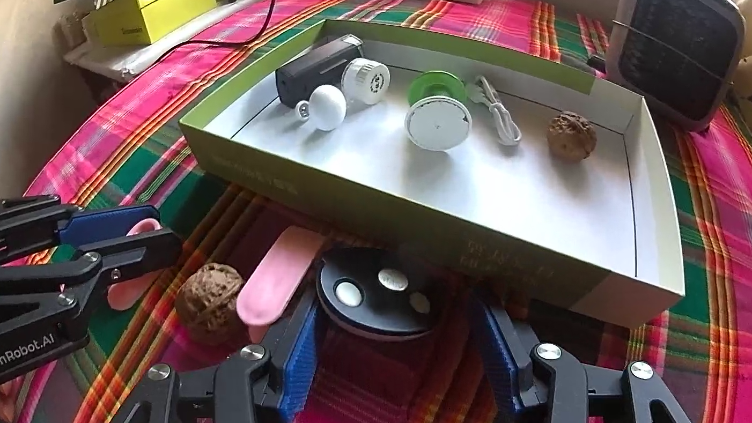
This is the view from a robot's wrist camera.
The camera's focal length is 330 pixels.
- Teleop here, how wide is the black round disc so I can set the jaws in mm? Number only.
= 37
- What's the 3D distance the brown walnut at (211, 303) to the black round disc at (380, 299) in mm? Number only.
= 59
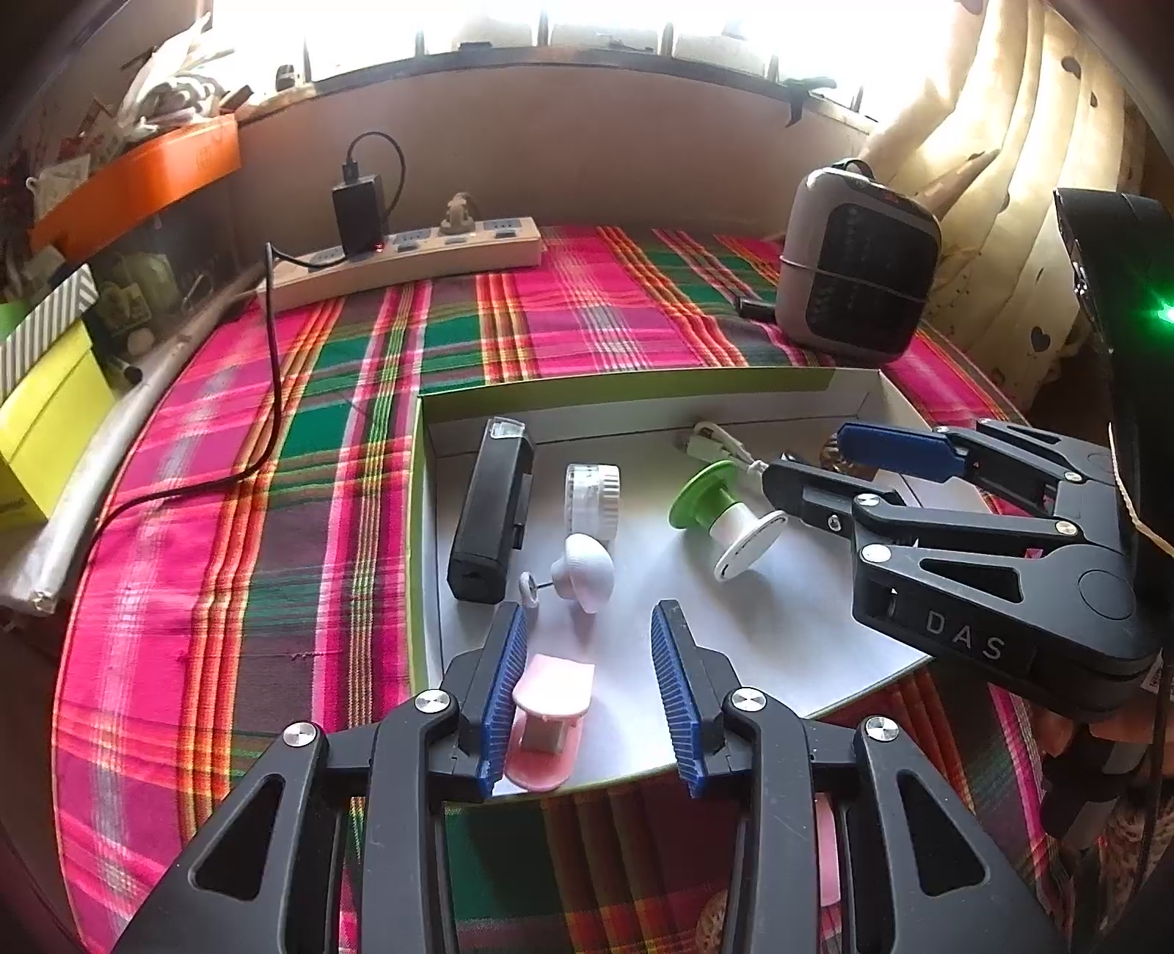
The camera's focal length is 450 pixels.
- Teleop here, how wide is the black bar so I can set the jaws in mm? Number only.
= 22
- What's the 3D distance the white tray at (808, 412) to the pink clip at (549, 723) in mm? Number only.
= 207
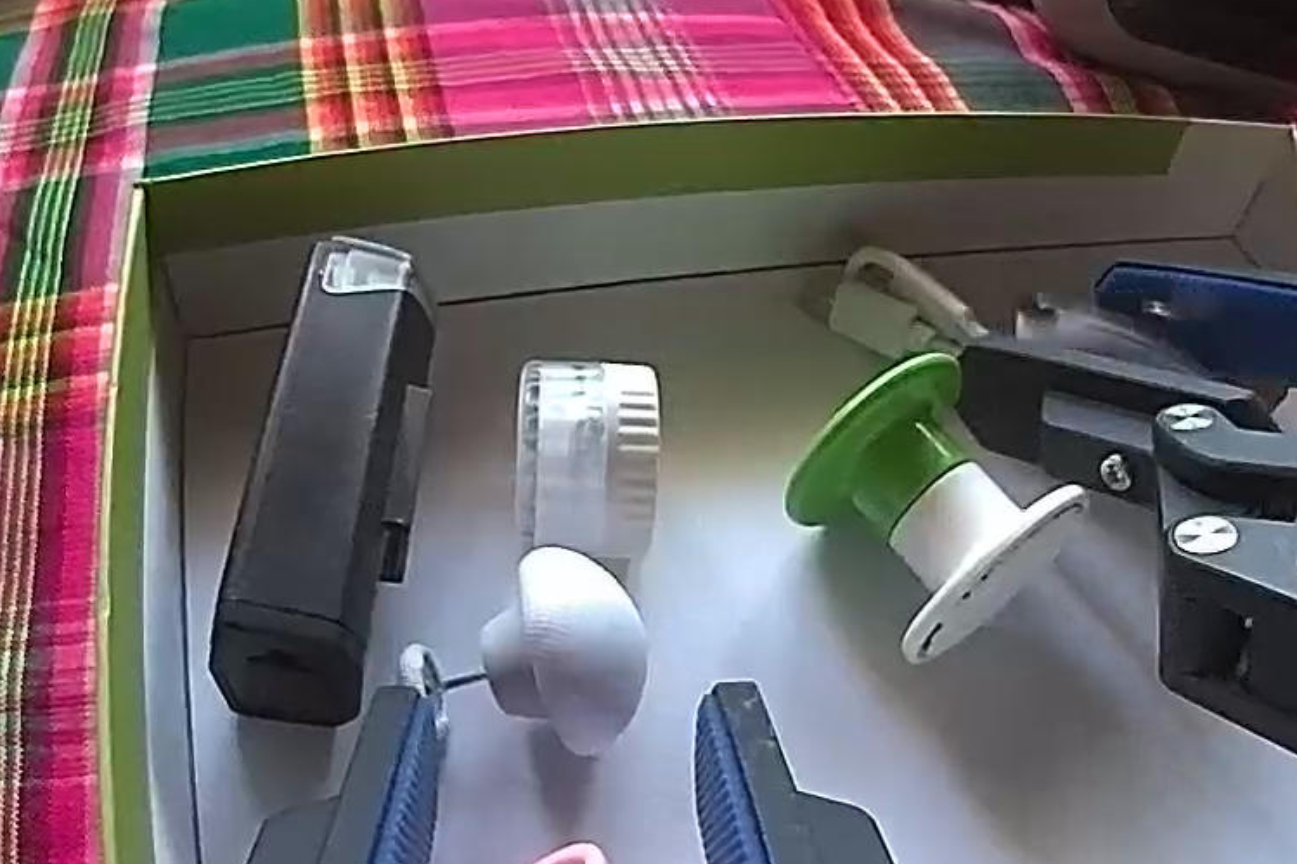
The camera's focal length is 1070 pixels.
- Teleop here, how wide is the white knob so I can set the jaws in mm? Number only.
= 19
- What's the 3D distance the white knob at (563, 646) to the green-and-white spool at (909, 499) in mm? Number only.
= 54
